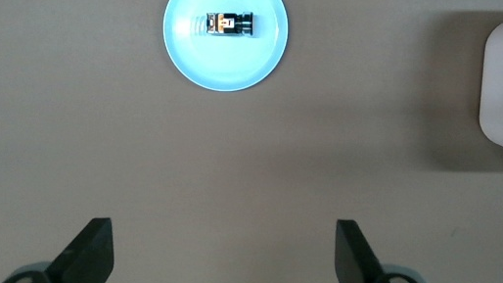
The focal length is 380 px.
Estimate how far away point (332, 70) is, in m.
0.59
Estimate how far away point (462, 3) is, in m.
0.59
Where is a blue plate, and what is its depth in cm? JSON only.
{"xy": [219, 63], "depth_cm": 58.4}
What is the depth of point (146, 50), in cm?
58.4
